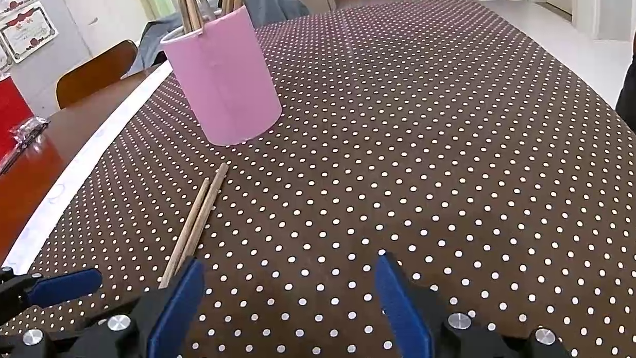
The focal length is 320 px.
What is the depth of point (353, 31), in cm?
45.0
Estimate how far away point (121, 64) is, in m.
0.88
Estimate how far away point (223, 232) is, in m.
0.22
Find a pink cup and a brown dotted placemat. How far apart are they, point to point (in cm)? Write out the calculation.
Pink cup: pixel (217, 63), depth ≈ 24.4 cm
Brown dotted placemat: pixel (429, 135), depth ≈ 23.5 cm
Gap in the image plane ≈ 18.0 cm
Depth gap = 24.4 - 23.5 = 0.9 cm
Distance = √(gap in the image plane² + depth gap²) = √(18.0² + 0.9²) = 18.0 cm
